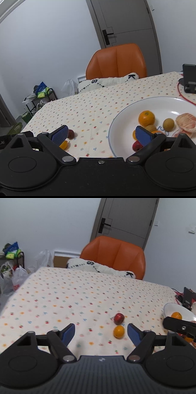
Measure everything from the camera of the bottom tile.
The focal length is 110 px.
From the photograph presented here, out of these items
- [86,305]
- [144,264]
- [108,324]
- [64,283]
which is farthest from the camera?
[144,264]

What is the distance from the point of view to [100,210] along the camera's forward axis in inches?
49.20

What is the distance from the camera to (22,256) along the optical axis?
1.376 m

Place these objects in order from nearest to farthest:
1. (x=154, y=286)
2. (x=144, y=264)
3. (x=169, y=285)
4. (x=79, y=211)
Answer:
1. (x=154, y=286)
2. (x=144, y=264)
3. (x=169, y=285)
4. (x=79, y=211)

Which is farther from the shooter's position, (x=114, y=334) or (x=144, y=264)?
(x=144, y=264)

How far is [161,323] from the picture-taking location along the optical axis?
0.937 feet

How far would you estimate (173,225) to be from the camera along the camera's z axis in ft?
3.239

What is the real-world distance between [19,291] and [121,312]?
294mm

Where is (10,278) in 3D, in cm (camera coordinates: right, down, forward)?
(-114.2, -24.0, 112.6)

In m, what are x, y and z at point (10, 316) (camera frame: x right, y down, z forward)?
(-0.192, 0.043, 0.188)

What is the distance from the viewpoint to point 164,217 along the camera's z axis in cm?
111.4

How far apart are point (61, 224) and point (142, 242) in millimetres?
1297

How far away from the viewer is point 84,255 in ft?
2.561

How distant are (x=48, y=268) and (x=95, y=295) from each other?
9.96 inches

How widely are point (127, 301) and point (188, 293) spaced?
1.261ft

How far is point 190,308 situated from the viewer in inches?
15.99

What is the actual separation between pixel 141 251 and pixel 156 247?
0.911 meters

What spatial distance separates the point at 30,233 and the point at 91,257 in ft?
4.141

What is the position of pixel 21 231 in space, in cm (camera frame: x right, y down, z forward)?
(-117.5, -98.2, 120.5)

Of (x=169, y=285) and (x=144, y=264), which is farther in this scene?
(x=169, y=285)

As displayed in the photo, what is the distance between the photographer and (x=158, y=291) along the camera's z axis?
1.613 ft

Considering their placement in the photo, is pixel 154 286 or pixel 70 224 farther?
pixel 70 224

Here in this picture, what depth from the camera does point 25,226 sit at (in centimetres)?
117.8
